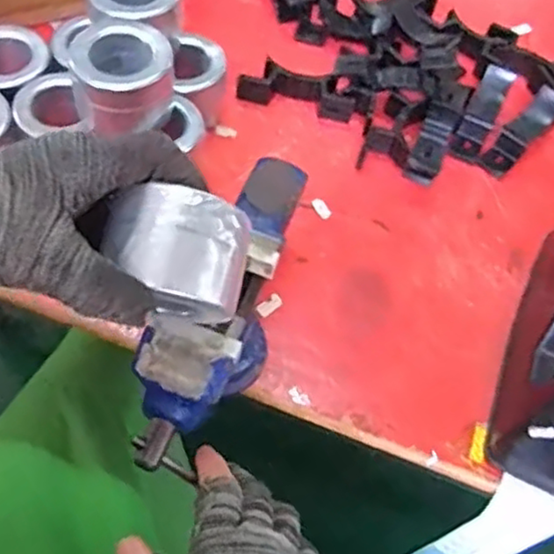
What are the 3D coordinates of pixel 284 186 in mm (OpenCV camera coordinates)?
(5, -61, 455)

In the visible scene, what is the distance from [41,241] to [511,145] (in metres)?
0.43

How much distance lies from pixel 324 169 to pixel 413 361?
18.0cm

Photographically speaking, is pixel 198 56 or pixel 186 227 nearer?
pixel 186 227

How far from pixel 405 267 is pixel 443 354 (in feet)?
0.24

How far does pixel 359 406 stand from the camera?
456mm

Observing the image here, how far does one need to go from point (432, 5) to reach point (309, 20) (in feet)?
0.41

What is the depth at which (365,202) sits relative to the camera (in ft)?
1.79

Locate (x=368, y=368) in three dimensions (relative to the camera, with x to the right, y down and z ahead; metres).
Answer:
(0.063, 0.063, 0.472)

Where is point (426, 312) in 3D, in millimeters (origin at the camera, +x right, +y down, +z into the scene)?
(108, 26, 496)

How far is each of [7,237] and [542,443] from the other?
1.066ft

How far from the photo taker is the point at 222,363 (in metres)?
0.36

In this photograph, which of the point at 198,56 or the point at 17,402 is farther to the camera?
the point at 17,402

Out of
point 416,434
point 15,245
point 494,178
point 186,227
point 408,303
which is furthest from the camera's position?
point 494,178

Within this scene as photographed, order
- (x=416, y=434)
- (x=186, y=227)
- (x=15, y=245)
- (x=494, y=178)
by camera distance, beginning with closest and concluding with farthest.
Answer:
(x=15, y=245), (x=186, y=227), (x=416, y=434), (x=494, y=178)

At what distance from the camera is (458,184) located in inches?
22.16

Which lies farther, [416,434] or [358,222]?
[358,222]

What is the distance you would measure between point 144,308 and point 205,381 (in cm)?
7.9

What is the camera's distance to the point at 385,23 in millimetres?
619

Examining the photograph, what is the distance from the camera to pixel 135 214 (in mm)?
310

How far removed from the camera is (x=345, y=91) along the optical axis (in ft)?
1.91

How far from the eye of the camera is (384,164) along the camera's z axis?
571mm

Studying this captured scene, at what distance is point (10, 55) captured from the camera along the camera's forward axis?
52.8cm
